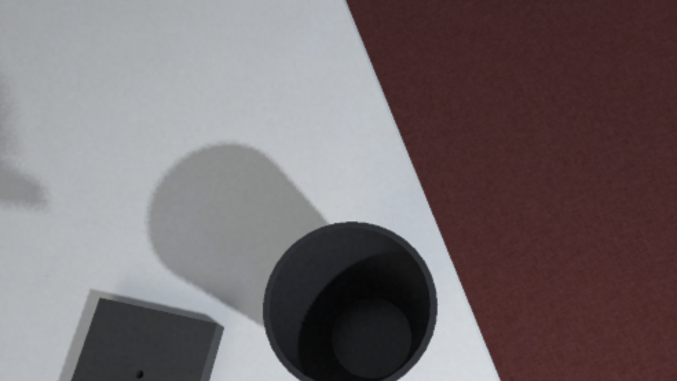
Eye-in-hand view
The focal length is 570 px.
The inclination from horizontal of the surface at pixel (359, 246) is 83°.
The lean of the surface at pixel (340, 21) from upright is 90°.
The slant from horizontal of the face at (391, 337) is 0°.
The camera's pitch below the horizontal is 65°.
